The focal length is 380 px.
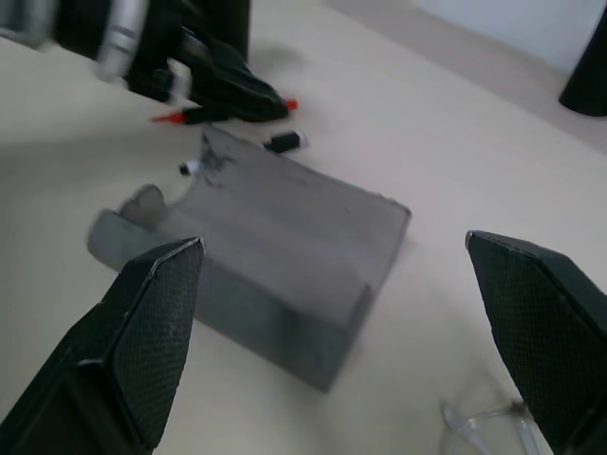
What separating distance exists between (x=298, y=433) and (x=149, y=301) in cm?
12.7

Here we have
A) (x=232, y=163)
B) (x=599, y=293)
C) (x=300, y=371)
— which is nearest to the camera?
(x=599, y=293)

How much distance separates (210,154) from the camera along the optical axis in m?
0.254

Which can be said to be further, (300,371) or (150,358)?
(300,371)

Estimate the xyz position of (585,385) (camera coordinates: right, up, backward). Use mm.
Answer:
(47, -26, -60)

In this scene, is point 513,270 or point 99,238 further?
point 99,238

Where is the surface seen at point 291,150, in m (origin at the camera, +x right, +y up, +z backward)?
(-0.006, 0.064, -0.310)

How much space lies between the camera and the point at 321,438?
16.4 centimetres

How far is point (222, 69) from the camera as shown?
0.830 feet

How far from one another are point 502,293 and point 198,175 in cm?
21.8

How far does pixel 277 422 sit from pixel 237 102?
0.710 feet

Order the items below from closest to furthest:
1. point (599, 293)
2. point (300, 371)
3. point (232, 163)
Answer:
point (599, 293)
point (300, 371)
point (232, 163)

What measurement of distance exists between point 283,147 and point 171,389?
243 millimetres

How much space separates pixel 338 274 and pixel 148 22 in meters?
0.178

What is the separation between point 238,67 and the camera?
0.872 feet

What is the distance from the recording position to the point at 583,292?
2.55 inches

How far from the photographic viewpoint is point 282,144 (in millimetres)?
298

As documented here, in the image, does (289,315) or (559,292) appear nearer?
(559,292)

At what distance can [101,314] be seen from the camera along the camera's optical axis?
2.45 inches

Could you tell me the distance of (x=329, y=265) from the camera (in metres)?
0.230

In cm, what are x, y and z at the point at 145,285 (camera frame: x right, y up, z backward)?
(-2.8, -1.1, -6.8)

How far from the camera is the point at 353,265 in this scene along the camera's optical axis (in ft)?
0.759

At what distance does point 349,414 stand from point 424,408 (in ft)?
0.120
